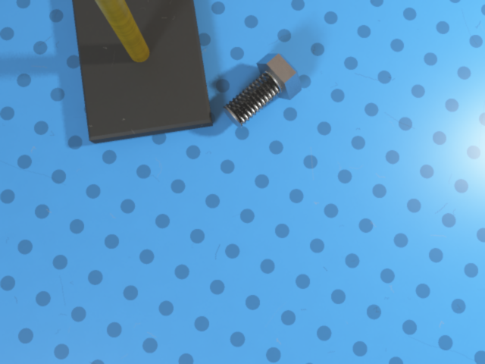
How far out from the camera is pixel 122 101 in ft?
0.910

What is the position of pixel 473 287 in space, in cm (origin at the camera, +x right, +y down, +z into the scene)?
(16.6, 7.6, 28.4)

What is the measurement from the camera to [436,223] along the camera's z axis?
11.34 inches

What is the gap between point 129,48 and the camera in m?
0.258

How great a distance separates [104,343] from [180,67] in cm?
20.2

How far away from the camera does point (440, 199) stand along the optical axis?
0.951ft

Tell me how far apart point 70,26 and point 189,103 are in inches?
4.46

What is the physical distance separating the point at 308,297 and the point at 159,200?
0.419ft

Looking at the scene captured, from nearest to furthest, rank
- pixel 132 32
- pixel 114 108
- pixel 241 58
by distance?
pixel 132 32 < pixel 114 108 < pixel 241 58

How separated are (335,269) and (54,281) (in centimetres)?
20.0

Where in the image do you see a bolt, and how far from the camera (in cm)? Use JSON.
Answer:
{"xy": [264, 89], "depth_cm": 27.2}

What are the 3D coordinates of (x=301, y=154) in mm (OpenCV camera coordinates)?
(43, -20, 291)

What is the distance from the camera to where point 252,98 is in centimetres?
27.1

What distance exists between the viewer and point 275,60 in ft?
0.872

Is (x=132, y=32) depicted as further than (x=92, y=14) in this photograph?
No

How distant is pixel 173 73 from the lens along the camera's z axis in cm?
28.0

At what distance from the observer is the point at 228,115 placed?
28.0 centimetres

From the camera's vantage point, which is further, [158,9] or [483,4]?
[483,4]
